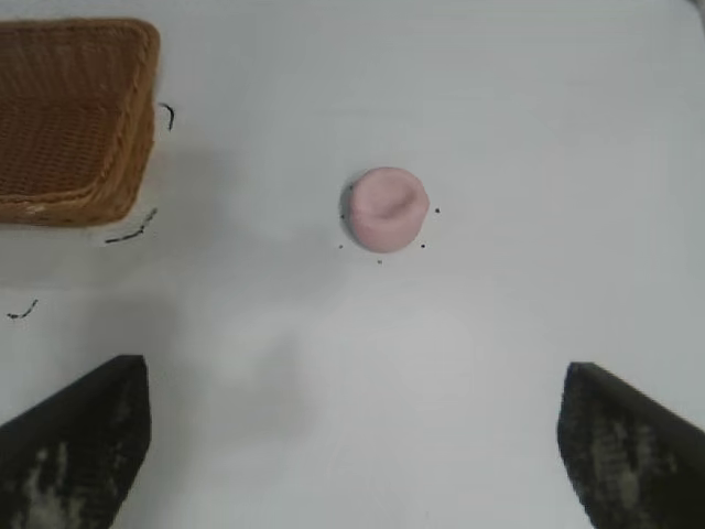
is the basket at pixel (72, 122) further away than 39 centimeters from cam
Write 1 for yes and 0 for no.
1
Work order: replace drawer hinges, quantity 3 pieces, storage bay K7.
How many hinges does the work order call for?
3 pieces
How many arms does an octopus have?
An octopus has eight arms.
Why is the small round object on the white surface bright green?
It isn't green; the small round object is pink.
Which has the larger depth value, point (546, 301) or point (525, 54)?
point (525, 54)
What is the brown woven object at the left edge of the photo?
A wicker basket
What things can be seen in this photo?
A brown wicker basket, a round pink object with a dent in its top, some black marks on a white surface, and two dark gripper fingers.
